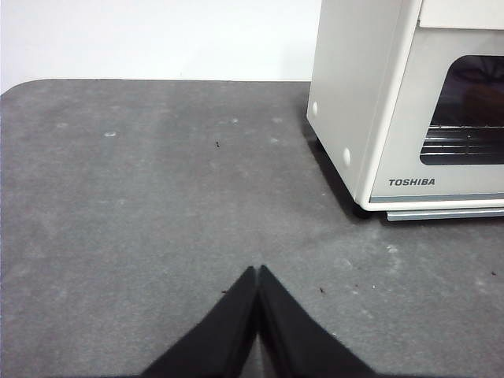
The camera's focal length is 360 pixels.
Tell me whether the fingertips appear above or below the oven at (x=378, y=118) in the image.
below
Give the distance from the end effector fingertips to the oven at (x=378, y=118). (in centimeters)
19.9 centimetres
